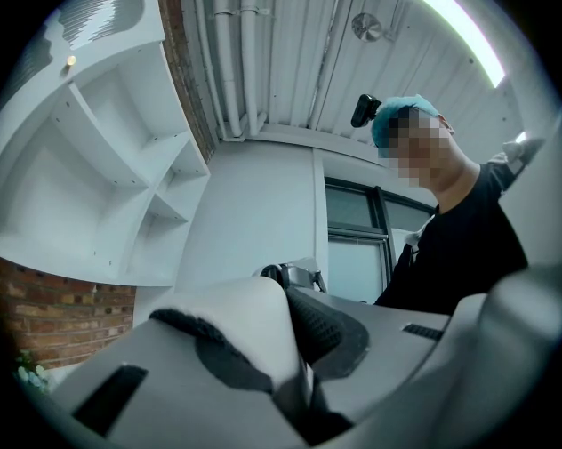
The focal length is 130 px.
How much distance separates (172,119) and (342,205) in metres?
1.83

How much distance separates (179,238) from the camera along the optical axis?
1.841 ft

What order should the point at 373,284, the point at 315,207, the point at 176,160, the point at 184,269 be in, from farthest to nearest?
the point at 373,284 > the point at 315,207 > the point at 184,269 > the point at 176,160

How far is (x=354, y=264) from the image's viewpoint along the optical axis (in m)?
1.30

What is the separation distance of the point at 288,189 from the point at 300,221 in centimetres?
31.3

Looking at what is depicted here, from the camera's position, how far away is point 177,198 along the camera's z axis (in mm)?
643

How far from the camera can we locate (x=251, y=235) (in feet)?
3.14

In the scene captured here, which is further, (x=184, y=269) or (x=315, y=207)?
(x=315, y=207)

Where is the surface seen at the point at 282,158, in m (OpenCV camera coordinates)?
(0.014, -0.677, 1.298)

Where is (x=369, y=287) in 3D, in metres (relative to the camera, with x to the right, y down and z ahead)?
(0.951, 0.682, 1.220)

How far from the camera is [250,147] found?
1.33 metres

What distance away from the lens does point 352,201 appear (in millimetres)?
1736

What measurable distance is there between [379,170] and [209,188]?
1978 mm

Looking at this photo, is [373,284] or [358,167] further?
[358,167]

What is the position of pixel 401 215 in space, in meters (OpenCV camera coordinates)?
(1.899, -0.138, 1.705)

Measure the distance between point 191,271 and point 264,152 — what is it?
4.218ft

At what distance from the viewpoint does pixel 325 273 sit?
0.89 metres

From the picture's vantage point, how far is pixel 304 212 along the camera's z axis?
1075mm

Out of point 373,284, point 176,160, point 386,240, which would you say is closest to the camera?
point 176,160

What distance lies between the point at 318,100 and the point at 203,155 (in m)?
1.27

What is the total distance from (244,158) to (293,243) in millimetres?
967

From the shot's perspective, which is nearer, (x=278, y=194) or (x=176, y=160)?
(x=176, y=160)

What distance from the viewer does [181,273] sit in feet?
2.63
